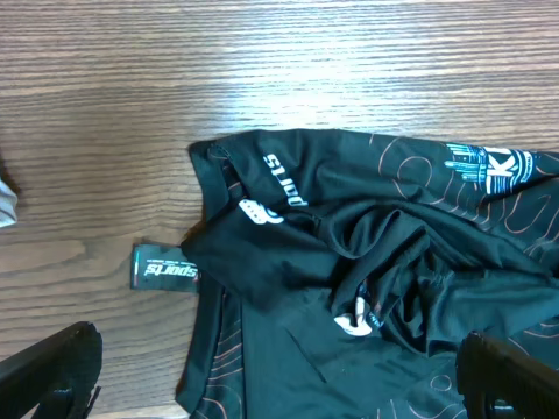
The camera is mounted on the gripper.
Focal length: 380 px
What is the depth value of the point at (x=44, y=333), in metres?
Around 0.242 m.
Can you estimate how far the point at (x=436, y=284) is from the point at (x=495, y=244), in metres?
Around 0.053 m.
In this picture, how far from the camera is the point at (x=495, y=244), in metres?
Around 0.258 m.
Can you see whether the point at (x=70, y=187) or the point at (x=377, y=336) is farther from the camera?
The point at (x=377, y=336).
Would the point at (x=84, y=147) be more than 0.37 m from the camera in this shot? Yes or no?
No.
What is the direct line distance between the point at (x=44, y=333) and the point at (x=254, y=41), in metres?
Around 0.227 m.
